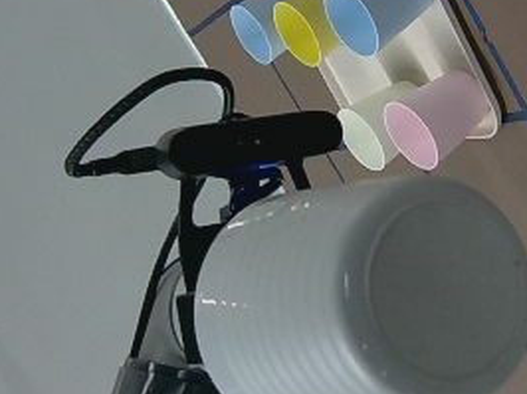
The actual length of the IKEA cup @ 432,119 is close to 100 millimeters.
To fit around the IKEA cup @ 432,119, the fingers should spread 62 millimeters.
